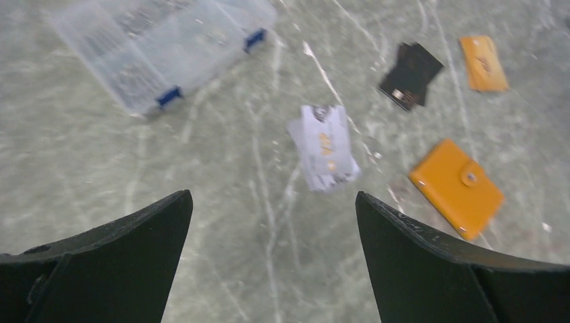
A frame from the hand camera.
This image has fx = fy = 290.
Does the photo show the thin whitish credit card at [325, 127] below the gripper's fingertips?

no

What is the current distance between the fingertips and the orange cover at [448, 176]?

about 28.8 centimeters

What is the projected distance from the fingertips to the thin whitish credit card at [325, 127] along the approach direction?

about 17.2 centimeters

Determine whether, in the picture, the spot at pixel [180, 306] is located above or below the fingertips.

below

